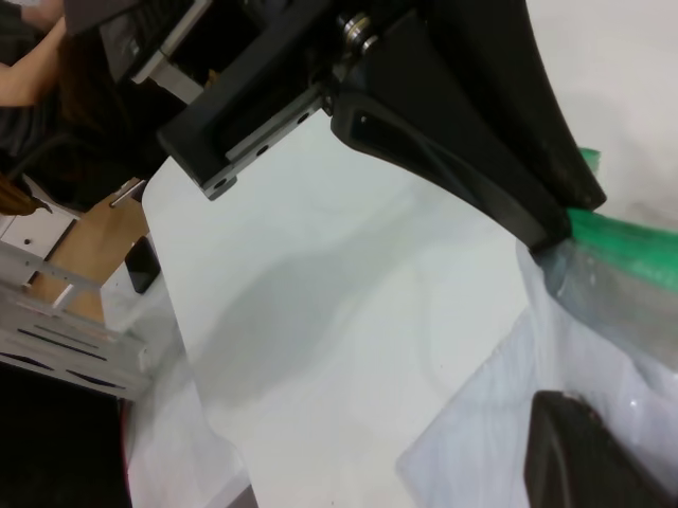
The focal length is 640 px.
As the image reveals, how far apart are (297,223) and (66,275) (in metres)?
1.226

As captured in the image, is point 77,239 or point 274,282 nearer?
point 274,282

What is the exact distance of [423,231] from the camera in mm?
484

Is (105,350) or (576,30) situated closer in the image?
(576,30)

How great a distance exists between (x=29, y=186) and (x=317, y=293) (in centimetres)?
197.0

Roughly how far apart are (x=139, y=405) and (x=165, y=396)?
0.088 meters

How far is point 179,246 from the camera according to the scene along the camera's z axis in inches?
28.63

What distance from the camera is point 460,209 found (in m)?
0.467

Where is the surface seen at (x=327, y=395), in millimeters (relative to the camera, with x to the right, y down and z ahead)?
(-4, 102, 485)

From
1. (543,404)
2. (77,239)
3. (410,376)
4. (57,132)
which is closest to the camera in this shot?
(543,404)

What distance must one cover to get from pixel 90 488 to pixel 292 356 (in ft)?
2.681

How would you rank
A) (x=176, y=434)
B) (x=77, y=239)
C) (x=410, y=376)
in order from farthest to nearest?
(x=77, y=239) > (x=176, y=434) > (x=410, y=376)

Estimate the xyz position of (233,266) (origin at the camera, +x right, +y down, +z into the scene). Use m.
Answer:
(-0.098, 0.007, 0.636)

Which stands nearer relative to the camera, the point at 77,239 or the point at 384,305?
the point at 384,305

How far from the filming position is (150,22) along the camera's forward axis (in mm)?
1149

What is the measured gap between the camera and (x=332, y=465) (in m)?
0.456

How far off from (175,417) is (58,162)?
123.8cm

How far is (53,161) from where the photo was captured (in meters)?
2.059

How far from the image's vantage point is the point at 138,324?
1.384m

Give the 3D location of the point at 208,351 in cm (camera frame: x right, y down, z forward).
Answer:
(-11.8, 8.7, 60.9)

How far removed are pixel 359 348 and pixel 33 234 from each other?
3.290m

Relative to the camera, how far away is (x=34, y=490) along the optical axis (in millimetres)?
1092

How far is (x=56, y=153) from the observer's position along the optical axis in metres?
2.025
